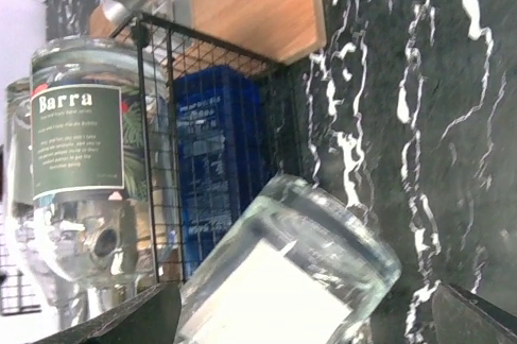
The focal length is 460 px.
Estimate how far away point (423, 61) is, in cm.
33.5
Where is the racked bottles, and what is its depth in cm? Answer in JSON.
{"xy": [78, 141], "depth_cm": 29.0}
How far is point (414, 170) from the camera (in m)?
0.34
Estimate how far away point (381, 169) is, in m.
0.36
